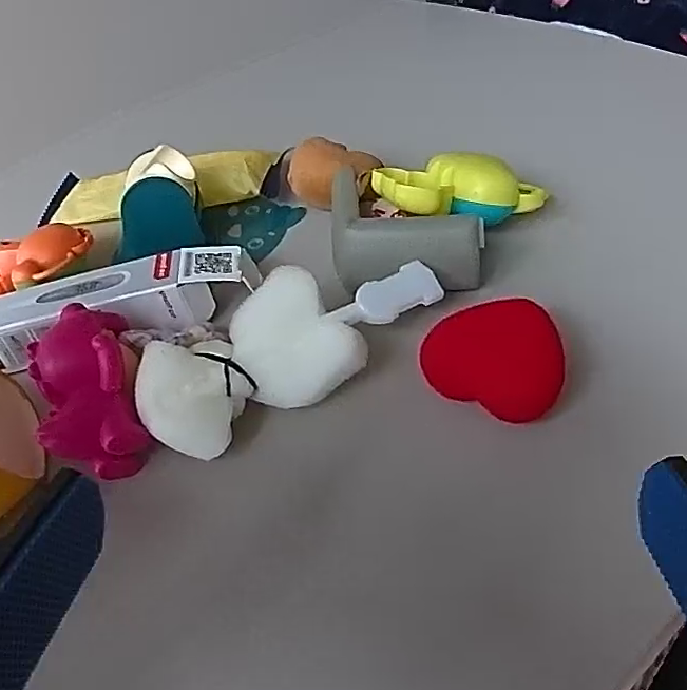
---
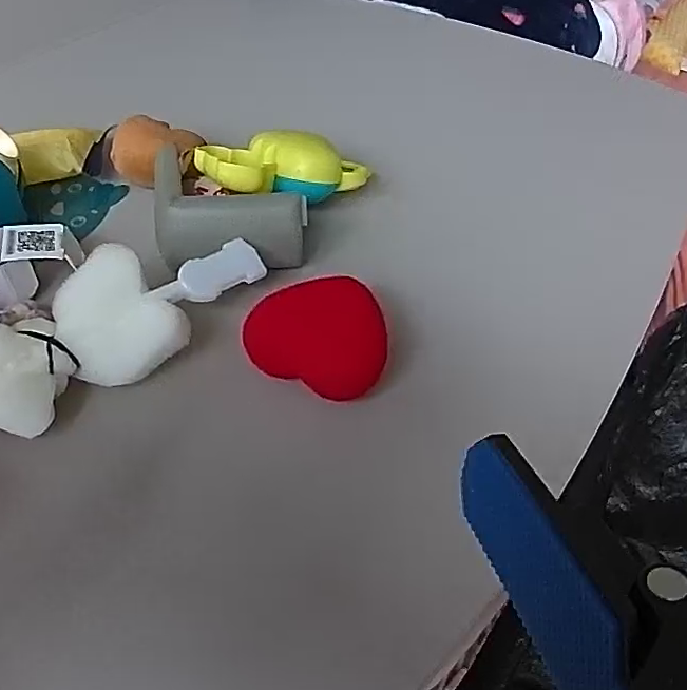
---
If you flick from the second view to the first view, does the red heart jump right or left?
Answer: right
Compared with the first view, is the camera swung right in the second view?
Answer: yes
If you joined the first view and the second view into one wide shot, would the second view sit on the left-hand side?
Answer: no
